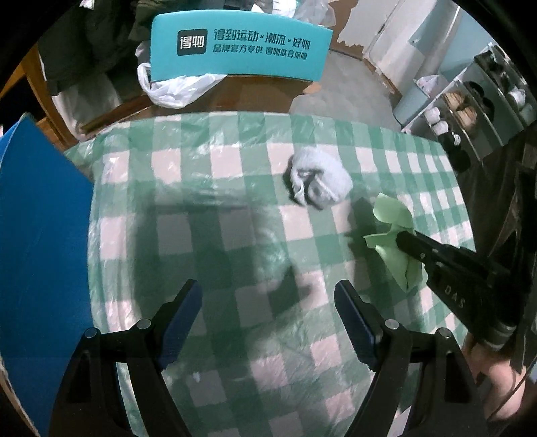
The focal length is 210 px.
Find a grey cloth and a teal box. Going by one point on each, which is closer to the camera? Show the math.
Grey cloth: at (315, 172), depth ≈ 16.9 cm
Teal box: at (234, 52), depth ≈ 26.2 cm
Compare the depths: 16.9 < 26.2
Closer: grey cloth
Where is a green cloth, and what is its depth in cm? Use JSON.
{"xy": [407, 270], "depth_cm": 16.1}
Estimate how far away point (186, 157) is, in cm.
17.8
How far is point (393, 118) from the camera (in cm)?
94.5
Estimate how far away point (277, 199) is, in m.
0.199
